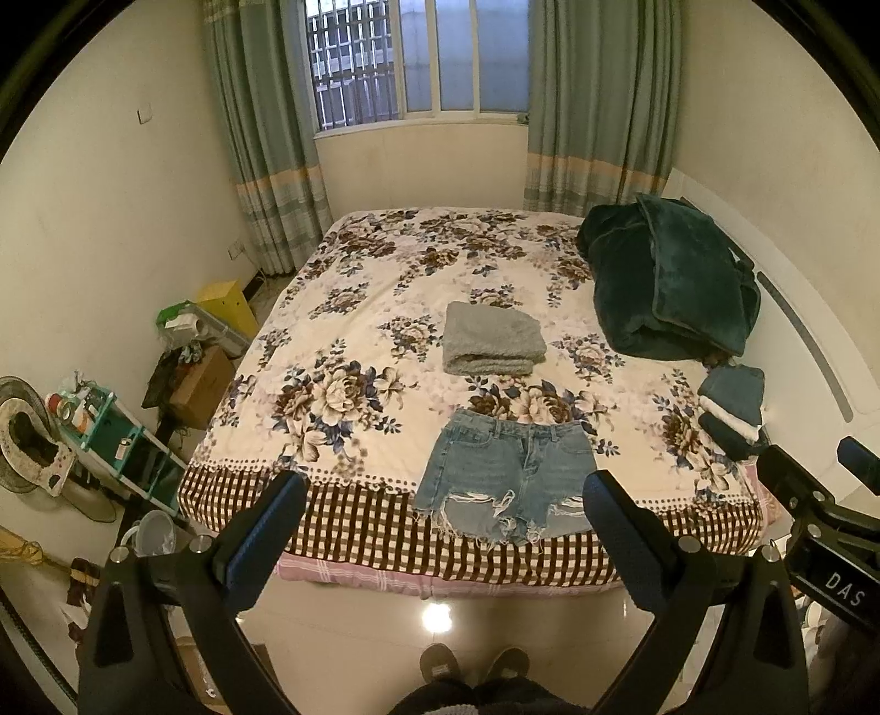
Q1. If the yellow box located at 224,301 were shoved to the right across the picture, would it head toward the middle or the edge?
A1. the middle

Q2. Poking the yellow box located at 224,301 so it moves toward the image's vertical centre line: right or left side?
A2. left

